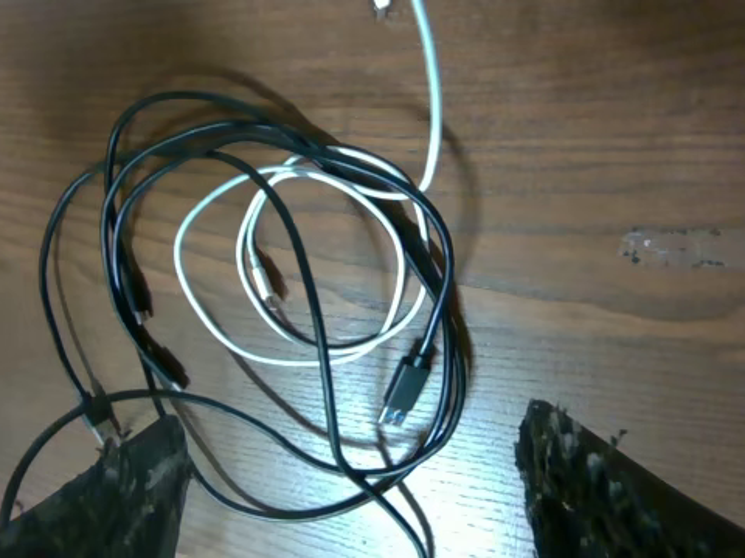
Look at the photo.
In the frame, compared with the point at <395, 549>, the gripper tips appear higher.
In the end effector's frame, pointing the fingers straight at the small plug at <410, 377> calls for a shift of 3.4 centimeters to the right and 7.6 centimeters down.
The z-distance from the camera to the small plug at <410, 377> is 24.7 centimeters.
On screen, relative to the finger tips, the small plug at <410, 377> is higher.
